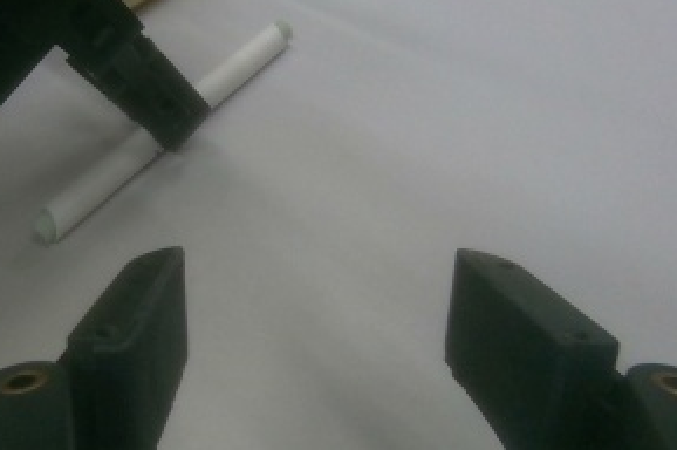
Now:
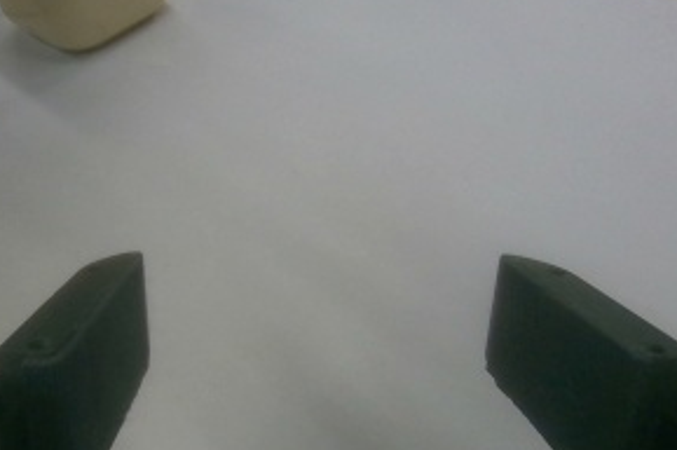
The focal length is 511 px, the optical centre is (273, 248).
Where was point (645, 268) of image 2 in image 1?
out of view
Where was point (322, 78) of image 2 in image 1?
[370, 48]
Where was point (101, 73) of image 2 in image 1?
hidden
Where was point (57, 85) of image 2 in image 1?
hidden
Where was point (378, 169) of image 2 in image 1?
[439, 153]
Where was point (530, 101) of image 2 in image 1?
[606, 73]
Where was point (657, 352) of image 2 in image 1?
on the gripper
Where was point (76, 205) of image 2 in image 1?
[110, 193]
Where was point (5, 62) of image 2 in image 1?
hidden
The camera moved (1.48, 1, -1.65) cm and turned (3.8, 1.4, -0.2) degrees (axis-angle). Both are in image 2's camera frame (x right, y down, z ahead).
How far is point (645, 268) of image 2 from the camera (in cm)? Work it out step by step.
Match in image 1: out of view, so can't triangulate
Depth ≈ 17.7 cm
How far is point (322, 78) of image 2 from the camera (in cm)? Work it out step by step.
Match in image 1: (370, 48)
Lens distortion: small
Without the rotation = (370, 48) rotated by (-3.8, -1.4, 0.2) degrees = (356, 87)
Shift in x = 356 - 322 = 34 px
Pixels from centre = 356 - 273 = 83 px
Depth = (focal length · move right - pixels from centre · move ahead) / shift = (511 · 1.48 - 83 · (-1.65)) / 34 = (756.28 - (-136.95)) / 34 = 893.23 / 34 = 26.3 cm
